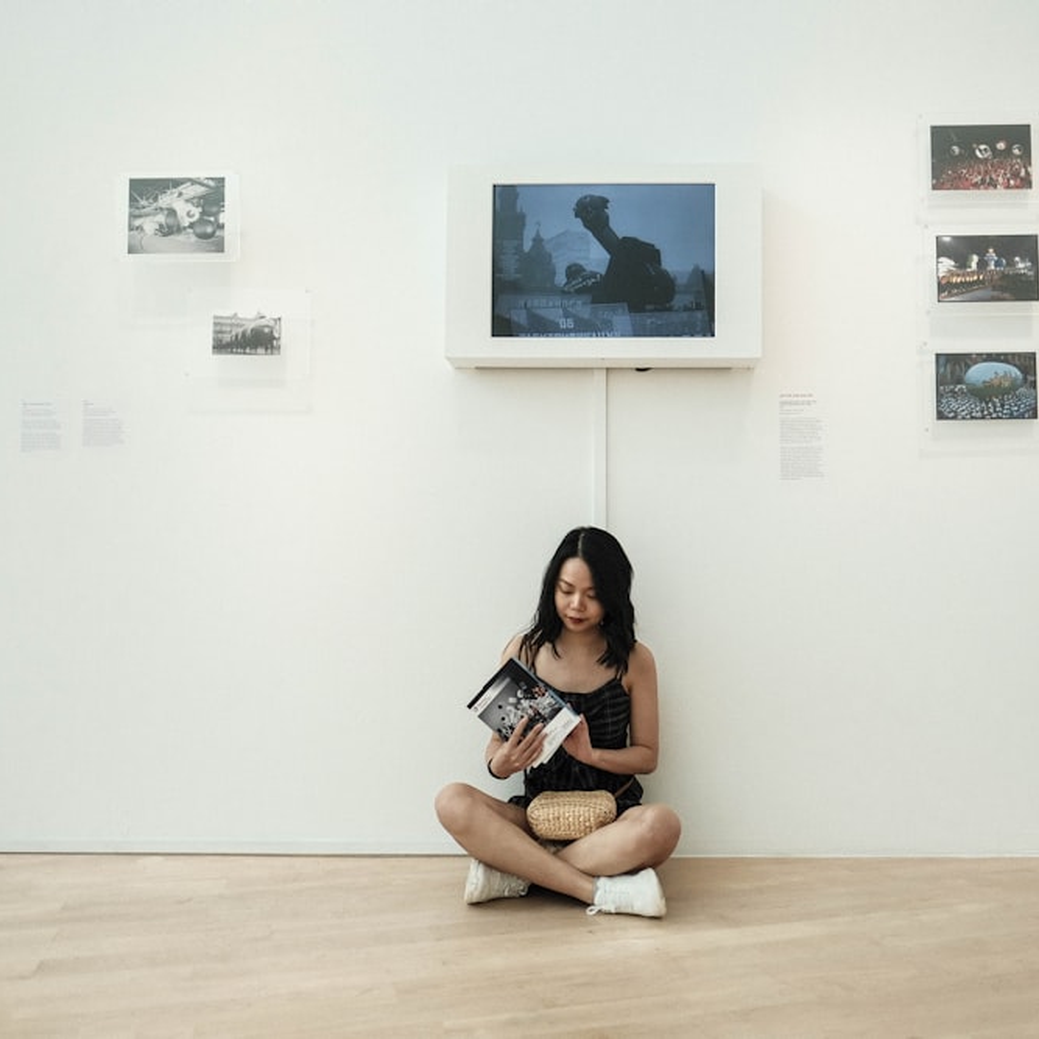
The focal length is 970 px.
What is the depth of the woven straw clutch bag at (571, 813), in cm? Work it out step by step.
Endpoints: (526, 818), (617, 814)
Real size: about 23.3 cm
Apparent size = sqrt((617 - 526)^2 + (818 - 814)^2) = 91 px
Distance from the camera = focal length * real size / apparent size = 970 * 23.3 / 91 = 248.4 cm
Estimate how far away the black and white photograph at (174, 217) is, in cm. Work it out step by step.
Endpoints: (126, 229), (234, 229)
Real size: about 31.9 cm
Apparent size = 234 - 126 = 108 px
Distance from the camera = focal length * real size / apparent size = 970 * 31.9 / 108 = 286.5 cm
